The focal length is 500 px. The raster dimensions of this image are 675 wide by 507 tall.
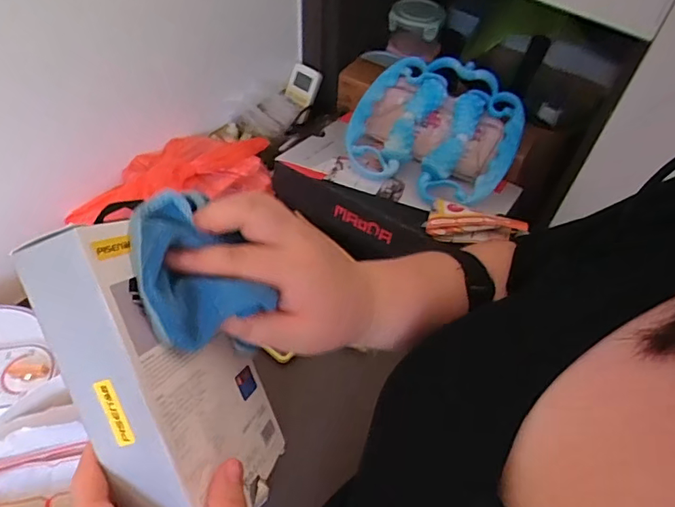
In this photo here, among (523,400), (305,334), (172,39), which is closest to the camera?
(305,334)

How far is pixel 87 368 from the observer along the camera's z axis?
0.23 metres

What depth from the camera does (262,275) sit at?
0.915 ft

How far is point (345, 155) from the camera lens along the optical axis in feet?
2.45

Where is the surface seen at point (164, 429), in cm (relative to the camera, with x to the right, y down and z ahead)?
(-8.0, 8.2, 23.1)

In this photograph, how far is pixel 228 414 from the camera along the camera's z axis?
0.942 feet

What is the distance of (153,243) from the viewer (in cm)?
24.6

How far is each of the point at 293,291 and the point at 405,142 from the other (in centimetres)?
46.7

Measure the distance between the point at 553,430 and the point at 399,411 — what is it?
0.756ft

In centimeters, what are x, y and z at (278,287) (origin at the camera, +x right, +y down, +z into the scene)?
(-3.4, 1.9, 28.4)

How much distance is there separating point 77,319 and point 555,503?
0.22m

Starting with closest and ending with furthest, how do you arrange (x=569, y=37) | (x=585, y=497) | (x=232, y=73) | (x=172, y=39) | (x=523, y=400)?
(x=585, y=497)
(x=523, y=400)
(x=569, y=37)
(x=172, y=39)
(x=232, y=73)

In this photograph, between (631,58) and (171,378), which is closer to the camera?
(171,378)

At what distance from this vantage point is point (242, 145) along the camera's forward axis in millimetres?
731

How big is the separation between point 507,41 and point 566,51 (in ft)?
0.36

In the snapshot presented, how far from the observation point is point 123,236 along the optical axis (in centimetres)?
24.7

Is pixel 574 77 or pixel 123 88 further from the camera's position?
pixel 123 88

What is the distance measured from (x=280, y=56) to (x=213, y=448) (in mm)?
939

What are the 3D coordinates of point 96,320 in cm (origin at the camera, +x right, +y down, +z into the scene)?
(-10.8, 3.0, 22.1)

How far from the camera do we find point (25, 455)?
41.9 cm

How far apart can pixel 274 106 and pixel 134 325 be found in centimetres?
69.8

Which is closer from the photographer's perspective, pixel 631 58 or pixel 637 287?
pixel 637 287

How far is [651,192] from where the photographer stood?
36.1 cm
